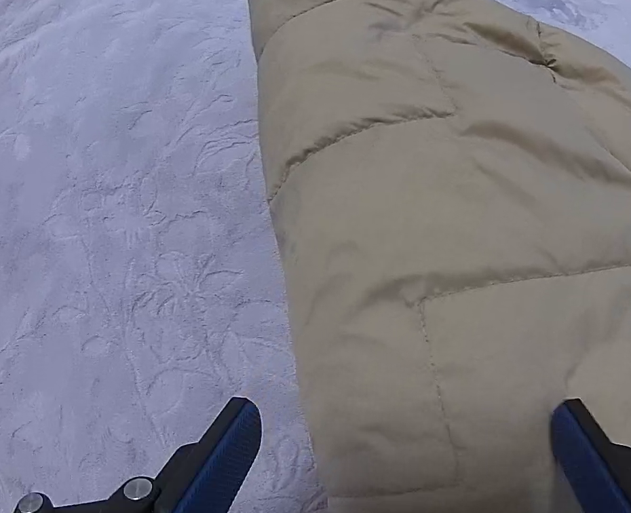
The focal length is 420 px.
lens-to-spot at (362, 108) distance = 16.6 centimetres
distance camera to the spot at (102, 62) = 30.7 centimetres
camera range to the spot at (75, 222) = 25.6 centimetres
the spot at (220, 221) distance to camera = 26.1 centimetres
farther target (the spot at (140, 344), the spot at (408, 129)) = the spot at (140, 344)
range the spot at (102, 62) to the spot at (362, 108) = 27.6 centimetres
